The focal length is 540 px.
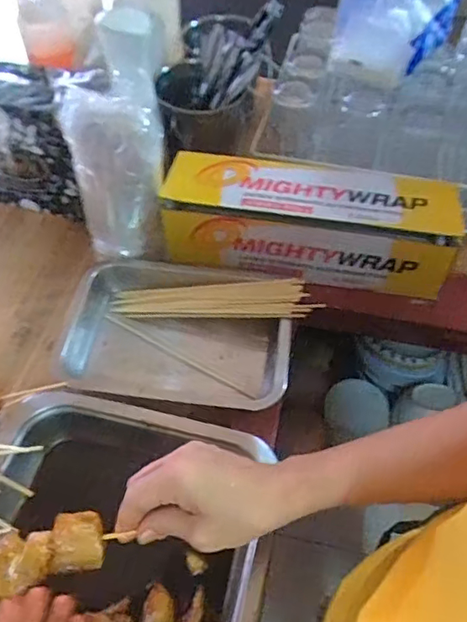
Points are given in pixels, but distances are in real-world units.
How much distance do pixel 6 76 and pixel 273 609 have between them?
1.117 m

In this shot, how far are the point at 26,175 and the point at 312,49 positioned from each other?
0.431m

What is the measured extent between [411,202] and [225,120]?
301 mm

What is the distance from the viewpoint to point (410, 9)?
67.9cm

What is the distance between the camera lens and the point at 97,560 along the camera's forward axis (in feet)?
1.244

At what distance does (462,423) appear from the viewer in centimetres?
39.1

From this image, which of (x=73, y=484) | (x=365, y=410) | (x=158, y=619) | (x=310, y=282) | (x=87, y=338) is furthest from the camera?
(x=365, y=410)

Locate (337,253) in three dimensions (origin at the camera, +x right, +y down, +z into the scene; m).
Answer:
(0.129, -0.071, 0.664)

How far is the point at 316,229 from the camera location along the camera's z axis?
0.635m

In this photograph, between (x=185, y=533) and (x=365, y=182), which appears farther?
(x=365, y=182)

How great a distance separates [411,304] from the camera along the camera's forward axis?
2.316 ft

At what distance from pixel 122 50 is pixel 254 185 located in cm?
21.4

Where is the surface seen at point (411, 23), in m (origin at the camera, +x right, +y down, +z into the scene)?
(0.224, -0.360, 0.673)

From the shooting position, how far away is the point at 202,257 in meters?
0.707

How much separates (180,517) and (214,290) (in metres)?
0.331

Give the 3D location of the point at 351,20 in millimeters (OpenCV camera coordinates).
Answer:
(147, -362, 669)

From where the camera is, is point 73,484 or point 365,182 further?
point 365,182

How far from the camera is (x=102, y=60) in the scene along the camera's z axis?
23.41 inches

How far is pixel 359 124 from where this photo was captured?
692mm

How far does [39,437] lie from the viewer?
0.565 m

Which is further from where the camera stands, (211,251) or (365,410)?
(365,410)

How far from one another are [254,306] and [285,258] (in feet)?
0.279

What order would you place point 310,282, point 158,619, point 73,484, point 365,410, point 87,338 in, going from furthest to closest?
point 365,410, point 310,282, point 87,338, point 73,484, point 158,619
